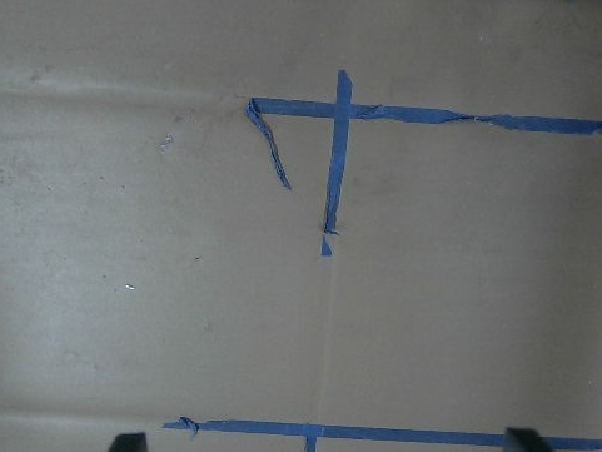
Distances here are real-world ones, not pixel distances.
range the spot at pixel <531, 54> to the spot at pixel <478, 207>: 10.8 cm
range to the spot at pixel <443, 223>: 42.0 cm
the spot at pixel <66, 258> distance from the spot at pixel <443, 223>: 27.1 cm
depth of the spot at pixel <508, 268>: 43.0 cm
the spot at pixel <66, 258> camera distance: 41.1 cm
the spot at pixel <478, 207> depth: 41.9 cm
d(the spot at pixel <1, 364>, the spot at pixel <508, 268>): 38.2 cm
